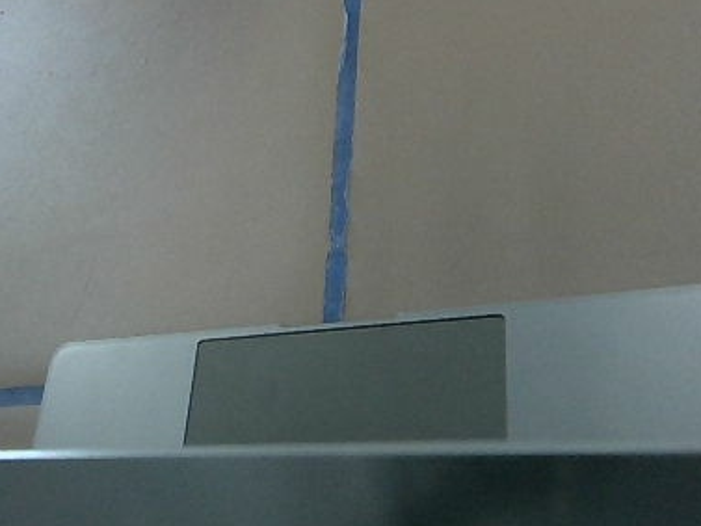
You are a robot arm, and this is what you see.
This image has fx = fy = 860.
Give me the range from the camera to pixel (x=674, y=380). 29.3 cm from the camera.
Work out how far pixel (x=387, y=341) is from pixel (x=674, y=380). Around 10.3 cm, point to point.
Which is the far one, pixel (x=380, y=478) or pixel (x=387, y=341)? It's pixel (x=387, y=341).
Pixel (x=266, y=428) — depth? I'd estimate 34.8 cm.
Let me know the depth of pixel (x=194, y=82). It's roughly 47.0 cm from the lens.
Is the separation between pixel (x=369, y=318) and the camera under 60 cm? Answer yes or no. Yes
